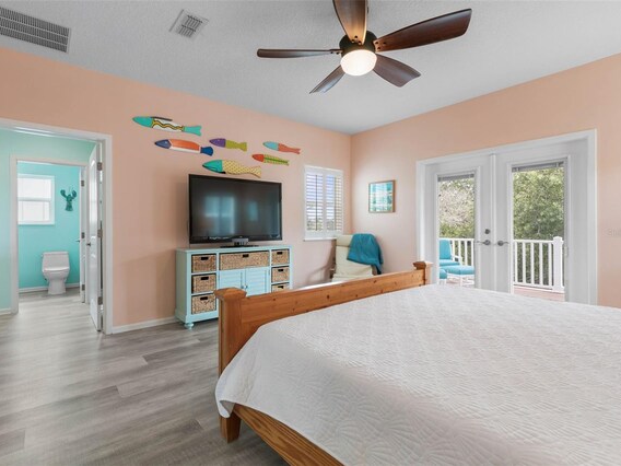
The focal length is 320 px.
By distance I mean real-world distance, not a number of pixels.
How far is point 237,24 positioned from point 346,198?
10.7 ft

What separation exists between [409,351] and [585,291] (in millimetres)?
2972

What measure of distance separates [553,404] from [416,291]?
58.9 inches

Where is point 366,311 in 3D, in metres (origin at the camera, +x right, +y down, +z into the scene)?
(0.32, 0.45, 1.85)

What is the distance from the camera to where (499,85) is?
3.49 metres

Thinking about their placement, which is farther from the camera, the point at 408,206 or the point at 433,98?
the point at 408,206

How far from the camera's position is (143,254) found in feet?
11.0

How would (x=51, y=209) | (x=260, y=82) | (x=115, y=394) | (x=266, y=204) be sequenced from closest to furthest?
(x=115, y=394) < (x=260, y=82) < (x=266, y=204) < (x=51, y=209)

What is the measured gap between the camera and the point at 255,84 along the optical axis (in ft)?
11.1

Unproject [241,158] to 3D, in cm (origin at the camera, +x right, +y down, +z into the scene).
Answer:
(-90, -96, 407)

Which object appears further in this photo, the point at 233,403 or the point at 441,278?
the point at 441,278

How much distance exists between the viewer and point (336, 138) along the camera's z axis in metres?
5.12

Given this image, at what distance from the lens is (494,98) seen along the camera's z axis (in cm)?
364

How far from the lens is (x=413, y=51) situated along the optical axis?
9.10 ft

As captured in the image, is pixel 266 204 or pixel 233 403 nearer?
pixel 233 403

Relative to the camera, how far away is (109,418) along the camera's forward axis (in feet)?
5.86

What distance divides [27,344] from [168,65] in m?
2.89

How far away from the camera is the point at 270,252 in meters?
3.90

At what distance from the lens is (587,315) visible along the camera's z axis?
1.81 m

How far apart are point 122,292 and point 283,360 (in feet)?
8.68

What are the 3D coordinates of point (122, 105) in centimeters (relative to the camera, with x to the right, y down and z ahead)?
(-194, -132, 321)

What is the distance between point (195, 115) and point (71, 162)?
6.95ft

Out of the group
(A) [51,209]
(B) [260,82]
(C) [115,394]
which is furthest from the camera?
(A) [51,209]
